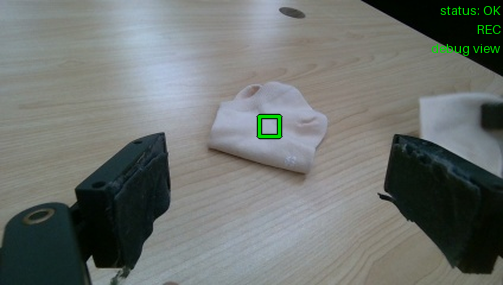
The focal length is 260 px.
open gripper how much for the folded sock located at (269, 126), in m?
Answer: 0.093
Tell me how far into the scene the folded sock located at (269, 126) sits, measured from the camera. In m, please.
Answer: 0.211
